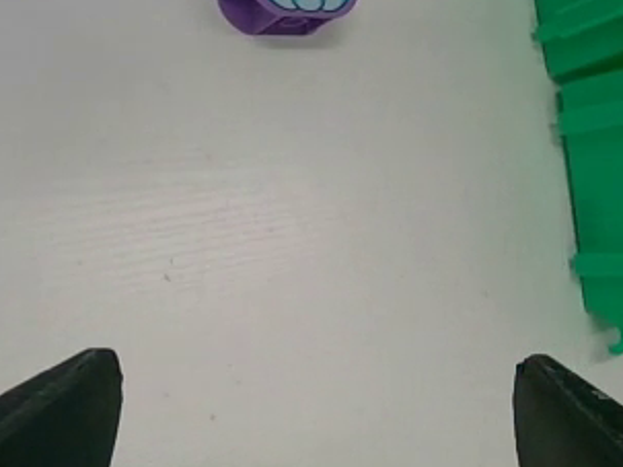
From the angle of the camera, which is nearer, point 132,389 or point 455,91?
point 132,389

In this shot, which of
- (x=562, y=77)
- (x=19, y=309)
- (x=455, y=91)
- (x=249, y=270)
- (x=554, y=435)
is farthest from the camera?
(x=562, y=77)

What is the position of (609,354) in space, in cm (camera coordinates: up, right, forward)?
(-7.9, 19.5, 51.3)

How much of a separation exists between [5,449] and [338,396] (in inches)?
12.31

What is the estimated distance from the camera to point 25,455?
10.6cm

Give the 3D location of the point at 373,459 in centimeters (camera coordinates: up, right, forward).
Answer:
(-11.7, 3.2, 41.0)

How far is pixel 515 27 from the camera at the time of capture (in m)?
0.497

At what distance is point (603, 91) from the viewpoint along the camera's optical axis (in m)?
0.472

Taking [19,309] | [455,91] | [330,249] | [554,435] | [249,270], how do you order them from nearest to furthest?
1. [554,435]
2. [19,309]
3. [249,270]
4. [330,249]
5. [455,91]

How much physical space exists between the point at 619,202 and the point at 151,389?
292mm

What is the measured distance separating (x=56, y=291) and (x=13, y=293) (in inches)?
0.67

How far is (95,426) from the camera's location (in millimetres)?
135

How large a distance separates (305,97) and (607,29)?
186mm

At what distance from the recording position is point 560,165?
1.659 feet

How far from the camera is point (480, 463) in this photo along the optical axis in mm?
447

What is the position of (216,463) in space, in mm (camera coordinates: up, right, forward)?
(-106, -43, 365)

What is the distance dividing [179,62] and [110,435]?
26.2 centimetres

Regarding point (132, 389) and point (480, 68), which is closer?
point (132, 389)

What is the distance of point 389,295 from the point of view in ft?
1.398

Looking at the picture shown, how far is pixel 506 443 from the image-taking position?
0.459 meters

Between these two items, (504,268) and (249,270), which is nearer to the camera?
(249,270)

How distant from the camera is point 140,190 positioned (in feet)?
1.185

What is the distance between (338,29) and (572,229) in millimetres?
200
